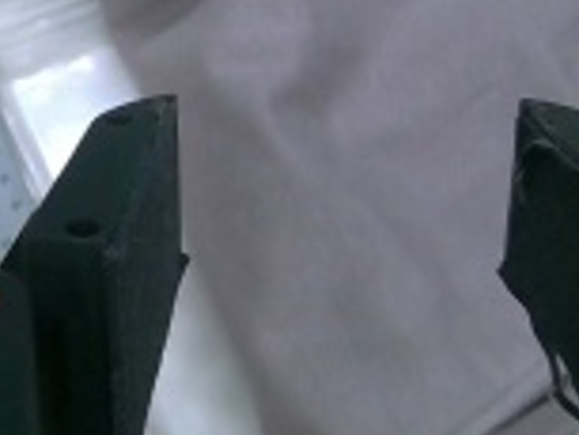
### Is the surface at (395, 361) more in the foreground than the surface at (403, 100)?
Yep

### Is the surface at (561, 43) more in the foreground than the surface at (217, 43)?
Nope

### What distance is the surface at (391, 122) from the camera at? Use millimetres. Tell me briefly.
It's roughly 236 mm from the lens.

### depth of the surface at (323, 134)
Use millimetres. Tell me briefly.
Close to 221 mm.

